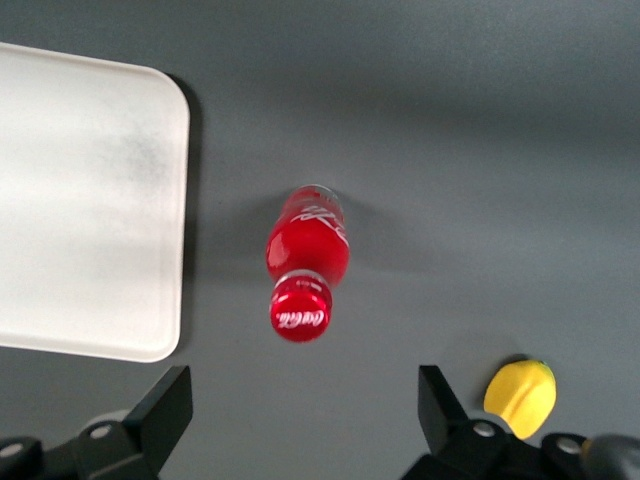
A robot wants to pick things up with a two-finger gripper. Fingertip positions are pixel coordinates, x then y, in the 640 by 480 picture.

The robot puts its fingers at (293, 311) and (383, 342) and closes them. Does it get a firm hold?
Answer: No

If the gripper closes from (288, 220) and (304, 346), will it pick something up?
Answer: Yes

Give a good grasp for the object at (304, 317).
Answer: [[252, 283], [350, 289]]

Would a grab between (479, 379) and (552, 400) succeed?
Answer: Yes

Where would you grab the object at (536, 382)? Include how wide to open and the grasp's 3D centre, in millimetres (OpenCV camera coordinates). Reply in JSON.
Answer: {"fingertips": [[498, 359], [557, 390]], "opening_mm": 77, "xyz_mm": [201, 134, 377]}

